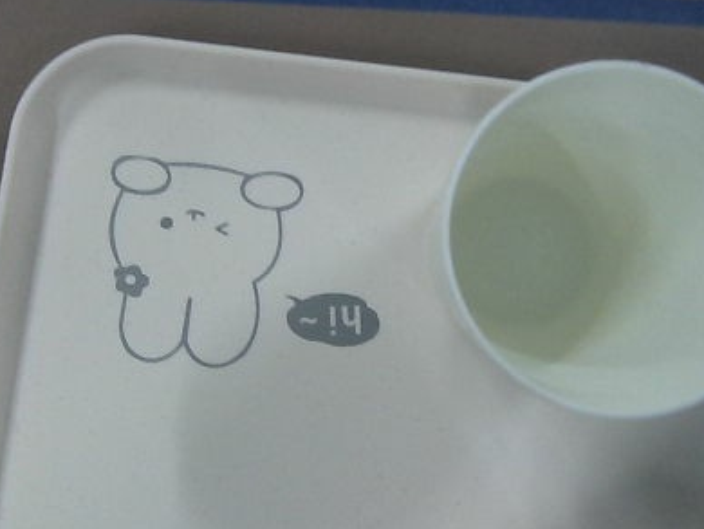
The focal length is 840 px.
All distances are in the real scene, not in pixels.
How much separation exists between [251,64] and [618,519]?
7.01 inches

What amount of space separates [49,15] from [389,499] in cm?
18.5

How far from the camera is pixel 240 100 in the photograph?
0.852ft

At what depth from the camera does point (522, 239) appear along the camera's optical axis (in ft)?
0.870

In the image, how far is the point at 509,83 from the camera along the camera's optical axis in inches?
10.30

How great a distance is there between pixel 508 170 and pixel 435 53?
0.148ft

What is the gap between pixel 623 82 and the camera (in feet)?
0.630

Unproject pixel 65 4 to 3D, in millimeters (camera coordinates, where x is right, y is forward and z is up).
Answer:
(-92, 262, 84)

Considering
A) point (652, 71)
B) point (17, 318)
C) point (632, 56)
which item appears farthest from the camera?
point (632, 56)

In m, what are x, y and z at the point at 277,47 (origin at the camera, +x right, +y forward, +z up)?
(-0.024, 0.266, 0.070)

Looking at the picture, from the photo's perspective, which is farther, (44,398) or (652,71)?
(44,398)

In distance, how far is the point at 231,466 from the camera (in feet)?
0.837

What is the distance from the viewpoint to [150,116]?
258mm

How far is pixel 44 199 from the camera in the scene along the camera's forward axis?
0.253 m

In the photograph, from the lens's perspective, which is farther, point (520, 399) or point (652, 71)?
point (520, 399)

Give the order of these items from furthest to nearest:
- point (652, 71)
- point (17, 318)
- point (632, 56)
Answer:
point (632, 56), point (17, 318), point (652, 71)

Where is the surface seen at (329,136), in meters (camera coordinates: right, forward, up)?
(-0.007, 0.262, 0.040)

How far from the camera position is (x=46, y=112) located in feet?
0.826

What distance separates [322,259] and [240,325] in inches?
1.27

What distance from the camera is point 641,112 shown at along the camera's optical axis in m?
0.207

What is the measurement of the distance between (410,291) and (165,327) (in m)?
0.076

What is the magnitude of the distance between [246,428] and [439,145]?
0.347ft

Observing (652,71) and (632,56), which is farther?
(632,56)
